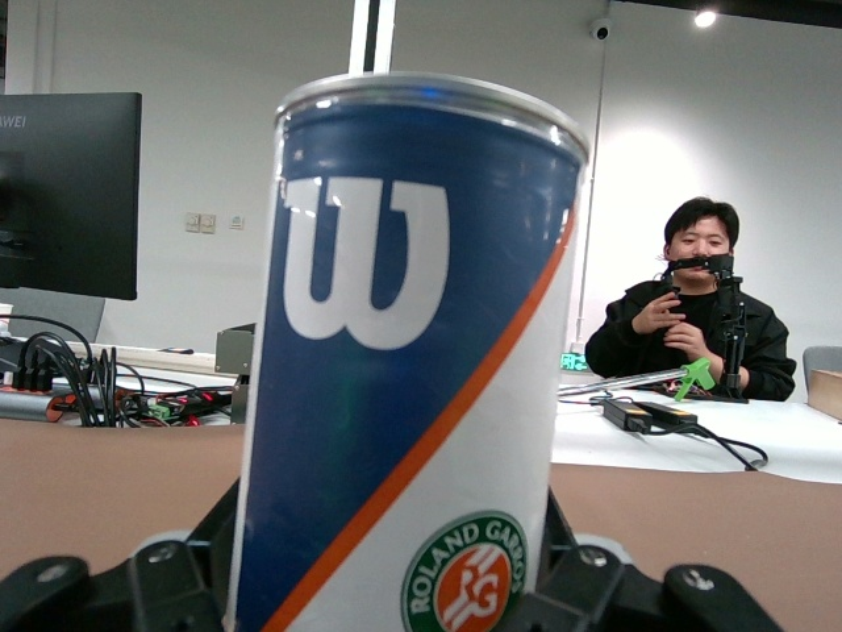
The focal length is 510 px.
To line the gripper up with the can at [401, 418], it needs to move 0.6 centimeters right.
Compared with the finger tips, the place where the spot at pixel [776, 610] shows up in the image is lower.
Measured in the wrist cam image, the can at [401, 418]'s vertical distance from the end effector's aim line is 5.1 centimeters up.
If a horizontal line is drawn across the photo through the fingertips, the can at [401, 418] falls above it.
